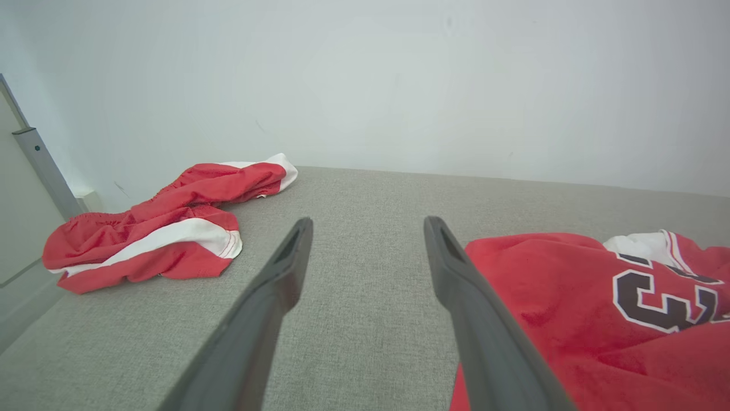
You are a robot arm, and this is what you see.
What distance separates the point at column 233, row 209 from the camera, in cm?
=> Around 38.1 centimeters.
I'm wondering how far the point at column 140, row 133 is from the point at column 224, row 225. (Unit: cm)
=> Straight line: 61.1 centimeters.
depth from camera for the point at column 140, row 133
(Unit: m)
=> 0.696 meters, roughly.
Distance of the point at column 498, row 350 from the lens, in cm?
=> It's about 6.1 centimeters away.
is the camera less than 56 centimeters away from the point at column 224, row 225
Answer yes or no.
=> Yes.
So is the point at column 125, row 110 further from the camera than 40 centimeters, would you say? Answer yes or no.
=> Yes.
